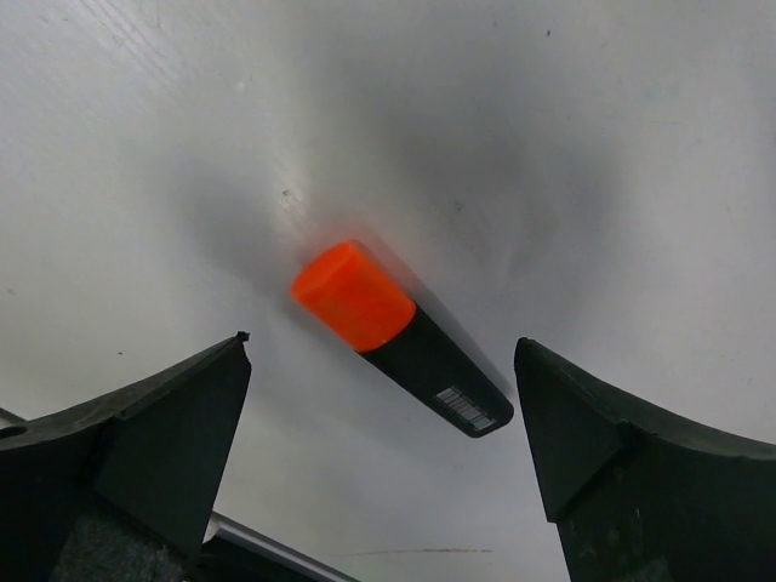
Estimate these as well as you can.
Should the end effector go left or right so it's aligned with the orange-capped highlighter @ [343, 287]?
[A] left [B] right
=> A
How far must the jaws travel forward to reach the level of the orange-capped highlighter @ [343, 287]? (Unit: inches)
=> 0.4 inches
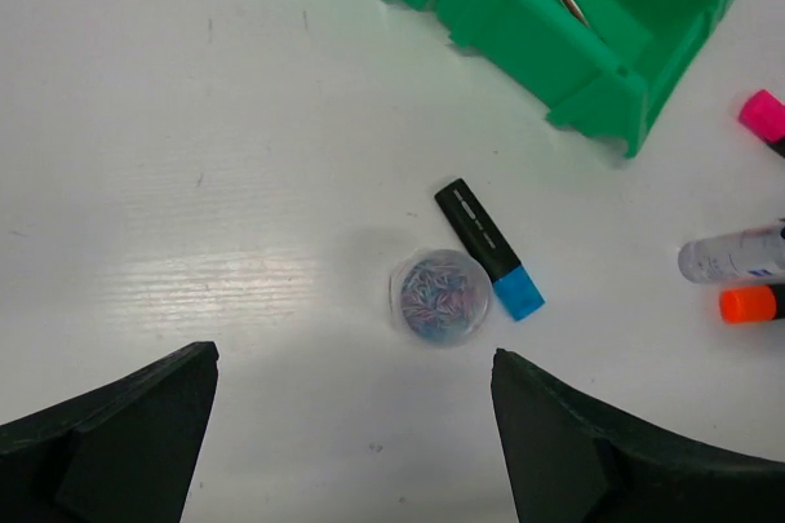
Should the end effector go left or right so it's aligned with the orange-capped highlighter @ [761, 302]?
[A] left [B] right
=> B
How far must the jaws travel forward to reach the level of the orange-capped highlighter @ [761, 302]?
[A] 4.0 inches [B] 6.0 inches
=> B
